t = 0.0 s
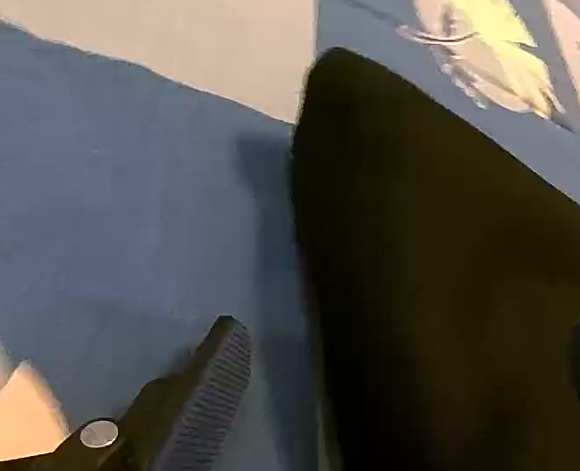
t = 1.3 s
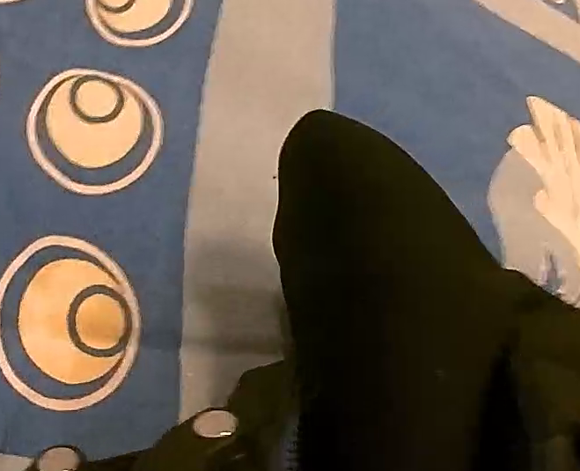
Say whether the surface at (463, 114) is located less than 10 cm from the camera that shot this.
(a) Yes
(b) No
(b)

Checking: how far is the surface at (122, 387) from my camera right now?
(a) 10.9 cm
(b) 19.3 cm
(a)

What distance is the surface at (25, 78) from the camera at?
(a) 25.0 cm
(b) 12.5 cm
(b)

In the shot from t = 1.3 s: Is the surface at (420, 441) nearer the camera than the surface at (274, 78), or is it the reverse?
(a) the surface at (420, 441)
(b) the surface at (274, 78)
(a)

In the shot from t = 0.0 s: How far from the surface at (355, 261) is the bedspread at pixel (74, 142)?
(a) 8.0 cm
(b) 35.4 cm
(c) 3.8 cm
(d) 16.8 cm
(a)

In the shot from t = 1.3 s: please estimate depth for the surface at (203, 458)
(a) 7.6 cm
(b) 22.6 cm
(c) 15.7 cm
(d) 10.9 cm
(a)

